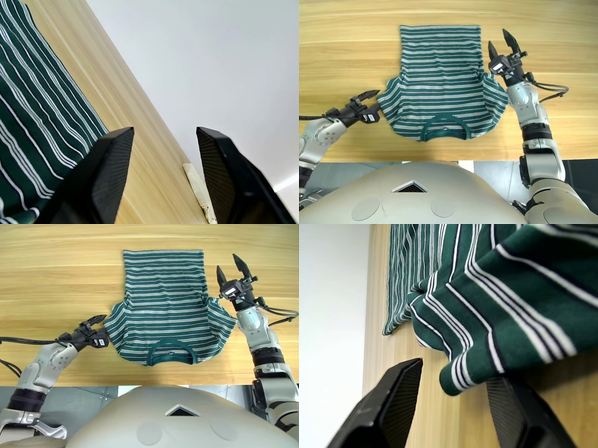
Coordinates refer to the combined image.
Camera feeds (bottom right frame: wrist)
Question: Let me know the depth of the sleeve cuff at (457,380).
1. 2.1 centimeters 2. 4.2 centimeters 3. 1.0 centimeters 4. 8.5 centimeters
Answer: 4. 8.5 centimeters

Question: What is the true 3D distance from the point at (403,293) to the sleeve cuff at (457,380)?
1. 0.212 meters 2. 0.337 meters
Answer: 1. 0.212 meters

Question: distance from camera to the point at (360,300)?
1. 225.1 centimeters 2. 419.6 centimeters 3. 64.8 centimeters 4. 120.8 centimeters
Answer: 3. 64.8 centimeters

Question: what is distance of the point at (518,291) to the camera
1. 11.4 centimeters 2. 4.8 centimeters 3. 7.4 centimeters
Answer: 3. 7.4 centimeters

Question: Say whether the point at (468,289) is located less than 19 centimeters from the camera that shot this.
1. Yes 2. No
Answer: 1. Yes

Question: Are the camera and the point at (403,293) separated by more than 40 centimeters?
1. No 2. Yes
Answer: 1. No

